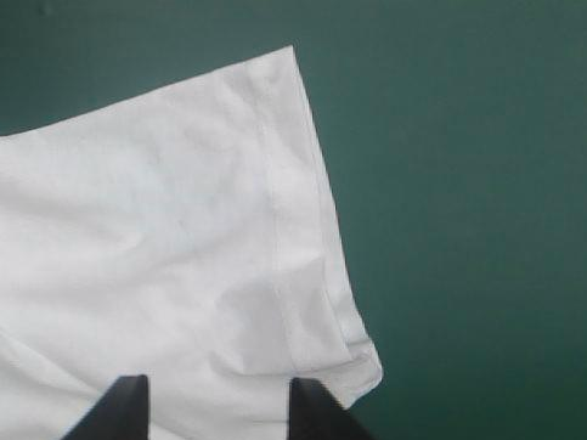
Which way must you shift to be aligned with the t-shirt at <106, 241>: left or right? Left
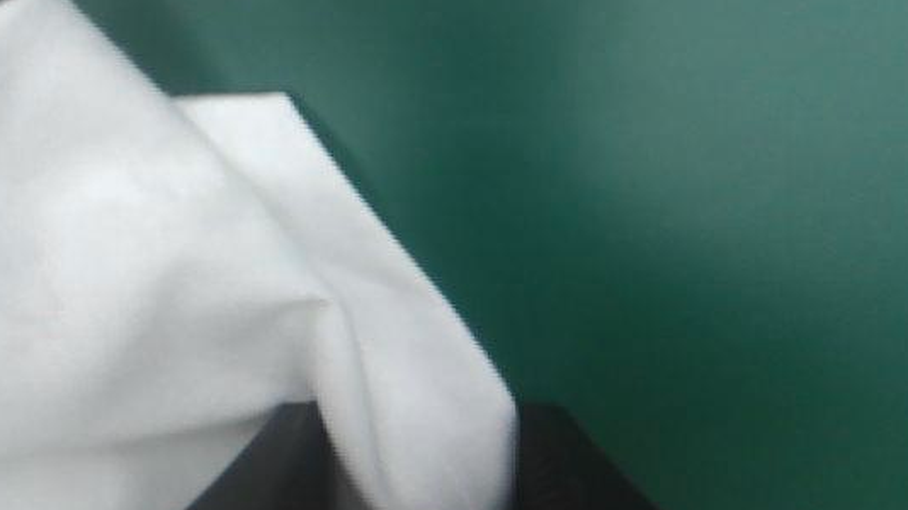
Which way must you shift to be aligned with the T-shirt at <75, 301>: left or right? Left
